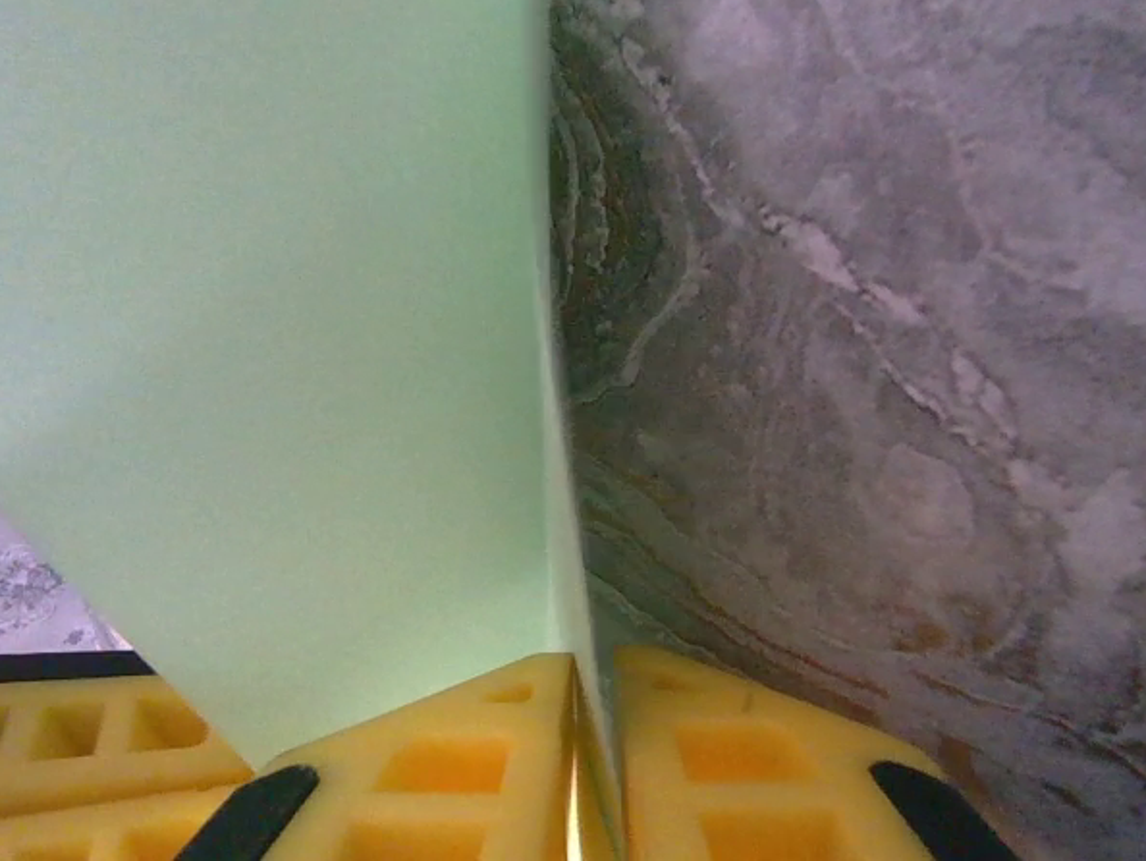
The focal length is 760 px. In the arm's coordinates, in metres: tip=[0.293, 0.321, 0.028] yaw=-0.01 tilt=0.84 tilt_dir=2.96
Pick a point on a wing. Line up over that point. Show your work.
Wing: pixel (276, 321)
Going straight down, the gripper lands at: (650, 647)
Offset right in the picture ≈ -0.035 m
Offset up in the picture ≈ 0.044 m
Picture right, in the arm's axes = (cos(yaw), sin(yaw)) = (cos(-0.01), sin(-0.01)) = (1.000, -0.010)
Picture up, in the arm's axes = (-sin(yaw), cos(yaw)) = (0.010, 1.000)
Move = offset right × picture right + offset up × picture up = -0.035 × (1.000, -0.010) + 0.044 × (0.010, 1.000) = (-0.035, 0.044) m
New position = tip + move = (0.293, 0.321) + (-0.035, 0.044) = (0.258, 0.365) m
Distance to move = √((-0.035)² + 0.044²) = 0.056 m
Lined up already (within 0.02 m)? 0.056 ≥ 0.02, so no
